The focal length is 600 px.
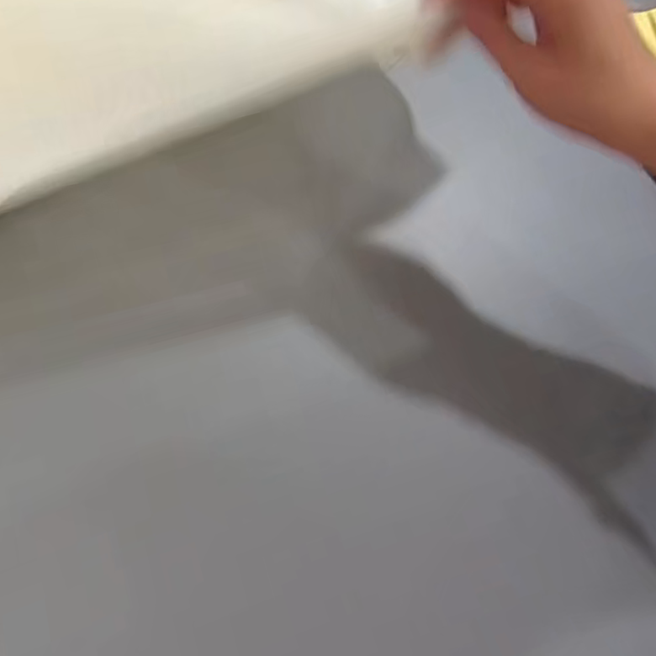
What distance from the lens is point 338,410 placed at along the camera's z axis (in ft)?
1.47

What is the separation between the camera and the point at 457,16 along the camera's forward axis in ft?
0.92

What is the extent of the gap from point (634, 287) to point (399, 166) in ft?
0.62

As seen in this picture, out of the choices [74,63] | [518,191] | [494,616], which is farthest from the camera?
[518,191]

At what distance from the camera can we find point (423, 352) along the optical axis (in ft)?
1.44

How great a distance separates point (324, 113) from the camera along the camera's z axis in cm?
44.3

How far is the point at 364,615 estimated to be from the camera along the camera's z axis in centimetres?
42.7

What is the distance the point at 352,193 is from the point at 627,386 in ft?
0.78

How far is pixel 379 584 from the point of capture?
432 millimetres

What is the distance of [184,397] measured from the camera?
44.1 centimetres

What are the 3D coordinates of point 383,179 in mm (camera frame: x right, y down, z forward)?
(44, -118, 464)

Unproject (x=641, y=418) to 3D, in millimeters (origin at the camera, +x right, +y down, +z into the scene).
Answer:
(215, 58, 441)

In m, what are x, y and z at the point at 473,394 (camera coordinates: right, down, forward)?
(0.099, 0.042, 0.429)

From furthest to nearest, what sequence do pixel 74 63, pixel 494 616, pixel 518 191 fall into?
1. pixel 518 191
2. pixel 494 616
3. pixel 74 63

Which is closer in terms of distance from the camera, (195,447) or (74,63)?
(74,63)

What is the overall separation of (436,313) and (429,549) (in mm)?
156

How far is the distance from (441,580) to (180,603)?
0.17 metres

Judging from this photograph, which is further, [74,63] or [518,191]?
[518,191]

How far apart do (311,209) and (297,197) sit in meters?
0.01

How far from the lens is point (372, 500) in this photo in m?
0.44

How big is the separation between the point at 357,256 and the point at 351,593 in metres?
0.23

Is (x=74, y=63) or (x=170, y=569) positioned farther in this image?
(x=170, y=569)

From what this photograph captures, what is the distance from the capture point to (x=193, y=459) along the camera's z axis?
437 millimetres
